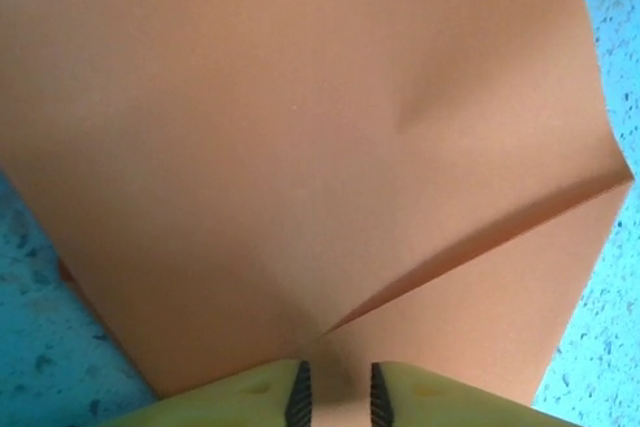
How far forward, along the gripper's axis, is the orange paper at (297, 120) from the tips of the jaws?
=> 1.3 centimeters.
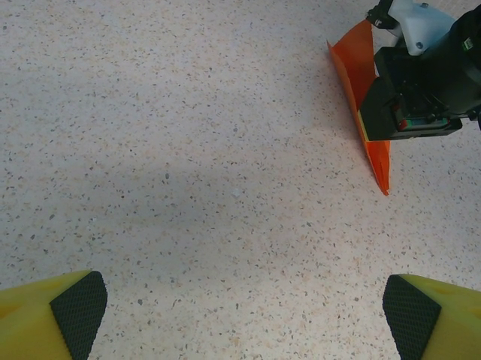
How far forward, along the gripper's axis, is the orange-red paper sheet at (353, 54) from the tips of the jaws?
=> 29.2 centimeters.
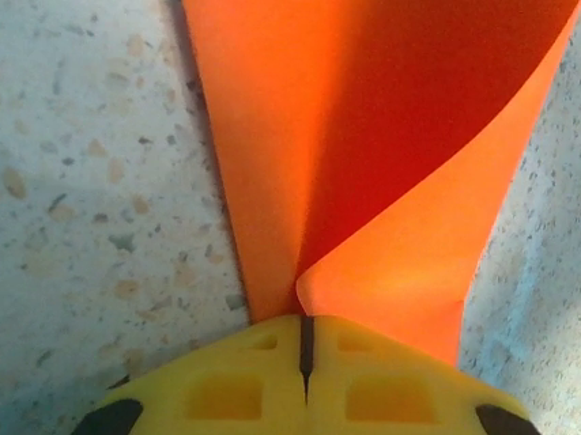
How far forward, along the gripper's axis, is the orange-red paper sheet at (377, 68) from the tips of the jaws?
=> 1.3 centimeters.
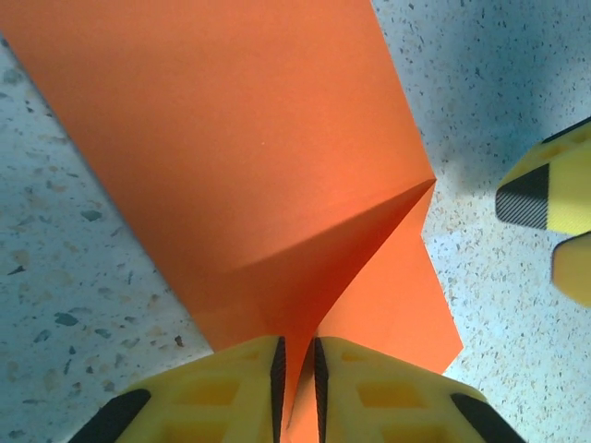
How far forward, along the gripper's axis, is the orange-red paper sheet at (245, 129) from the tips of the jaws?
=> 4.2 centimeters.
